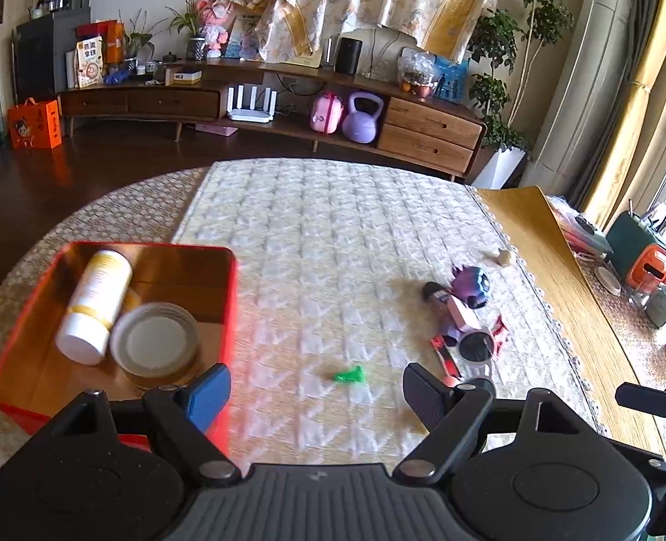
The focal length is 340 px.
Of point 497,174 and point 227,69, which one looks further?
point 497,174

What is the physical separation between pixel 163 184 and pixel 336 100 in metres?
1.35

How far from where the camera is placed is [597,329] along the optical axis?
1.433ft

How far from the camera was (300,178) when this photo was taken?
56.0cm

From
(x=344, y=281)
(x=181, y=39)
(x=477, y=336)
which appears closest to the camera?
(x=477, y=336)

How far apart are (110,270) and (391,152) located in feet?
5.31

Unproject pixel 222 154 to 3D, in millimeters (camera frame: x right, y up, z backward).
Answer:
(-581, 621, -1682)

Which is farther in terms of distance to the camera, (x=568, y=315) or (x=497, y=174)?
(x=497, y=174)

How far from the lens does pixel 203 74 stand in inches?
60.94

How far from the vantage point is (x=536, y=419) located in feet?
0.23

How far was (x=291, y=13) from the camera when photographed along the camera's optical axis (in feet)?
4.59

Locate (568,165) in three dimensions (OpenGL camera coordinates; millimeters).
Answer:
(1290, 588, -1483)

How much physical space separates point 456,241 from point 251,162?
0.37 metres

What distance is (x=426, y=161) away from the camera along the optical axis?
168.8 centimetres

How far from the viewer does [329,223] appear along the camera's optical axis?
0.48m

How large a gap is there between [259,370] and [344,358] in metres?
0.08

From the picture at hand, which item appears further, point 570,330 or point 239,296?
point 570,330

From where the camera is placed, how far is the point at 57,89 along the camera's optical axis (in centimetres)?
138.3

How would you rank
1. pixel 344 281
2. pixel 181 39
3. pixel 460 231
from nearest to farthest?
1. pixel 344 281
2. pixel 460 231
3. pixel 181 39

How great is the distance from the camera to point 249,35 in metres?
1.54

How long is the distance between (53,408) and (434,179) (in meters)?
0.73

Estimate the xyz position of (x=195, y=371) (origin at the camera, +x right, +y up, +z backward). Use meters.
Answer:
(-0.114, -0.084, -0.259)

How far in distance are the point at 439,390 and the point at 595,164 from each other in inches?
75.57
